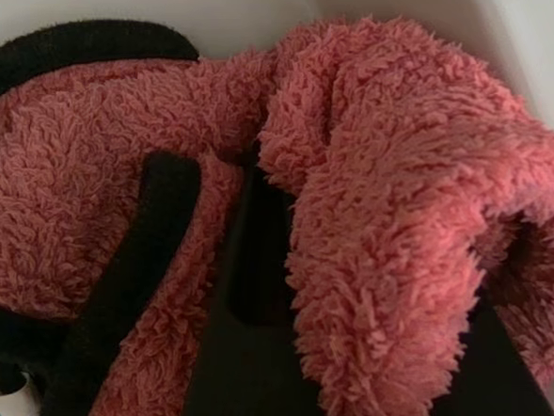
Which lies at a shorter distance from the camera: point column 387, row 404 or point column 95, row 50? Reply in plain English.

The nearer one is point column 387, row 404.

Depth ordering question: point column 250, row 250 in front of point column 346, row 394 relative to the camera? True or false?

false

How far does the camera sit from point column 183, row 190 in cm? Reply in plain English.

That's 10.6 centimeters.

